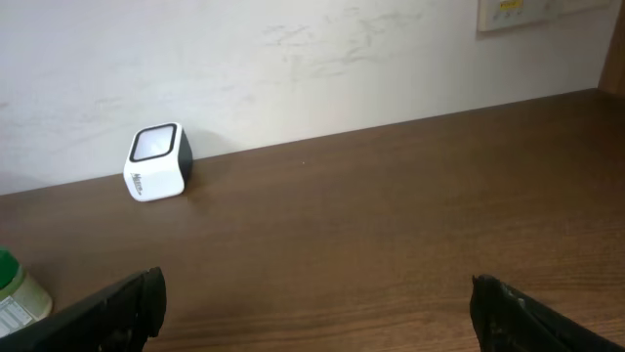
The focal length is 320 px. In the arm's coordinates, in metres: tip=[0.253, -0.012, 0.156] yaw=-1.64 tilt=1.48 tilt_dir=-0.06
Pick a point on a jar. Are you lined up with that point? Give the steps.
Jar: pixel (24, 298)
Spot straight below the gripper: below the image
Gap right in the image ~ -0.311 m
Gap up in the image ~ 0.143 m
Image right, in the arm's axes = (cos(yaw), sin(yaw)) = (cos(-1.64), sin(-1.64)) = (-0.069, -0.998)
Image up, in the arm's axes = (-sin(yaw), cos(yaw)) = (0.998, -0.069)
Move = gap right * image right + gap up * image up = -0.311 * (-0.069, -0.998) + 0.143 * (0.998, -0.069) = (0.164, 0.301) m
Goal = tip + move = (0.253, -0.012) + (0.164, 0.301) = (0.417, 0.289) m
Distance to move = sqrt(0.164**2 + 0.301**2) = 0.343 m
Lined up (within 0.02 m)? 0.343 >= 0.02, so no
